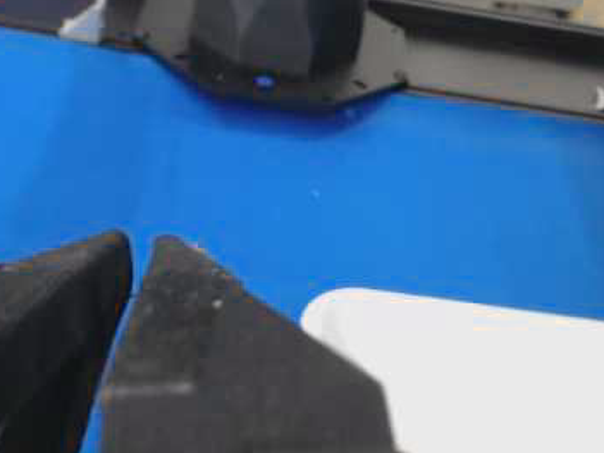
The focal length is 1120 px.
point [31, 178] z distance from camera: 656 millimeters
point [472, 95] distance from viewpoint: 840 millimeters
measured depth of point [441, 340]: 560 millimeters
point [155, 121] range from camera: 731 millimeters
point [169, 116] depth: 741 millimeters
